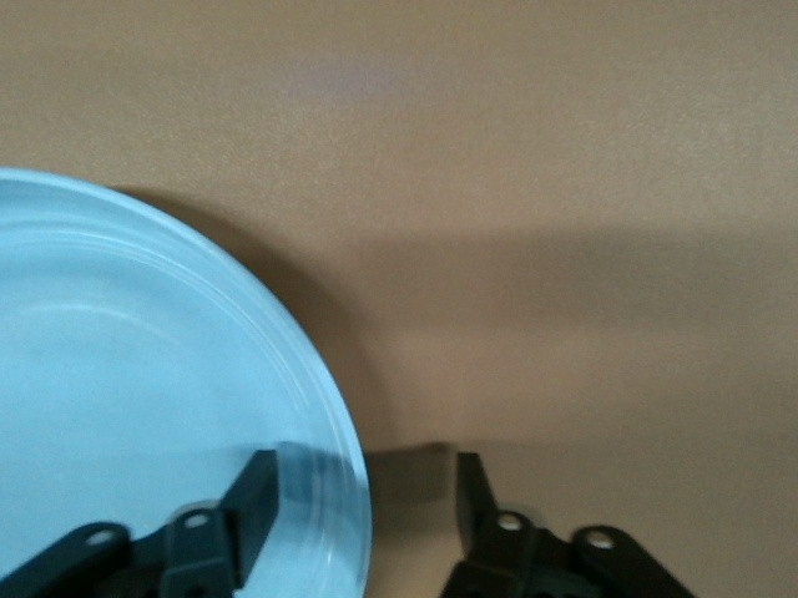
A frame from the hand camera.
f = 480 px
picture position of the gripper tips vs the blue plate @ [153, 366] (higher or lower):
lower
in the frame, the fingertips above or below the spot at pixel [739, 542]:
above
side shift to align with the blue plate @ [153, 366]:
left by 7 cm
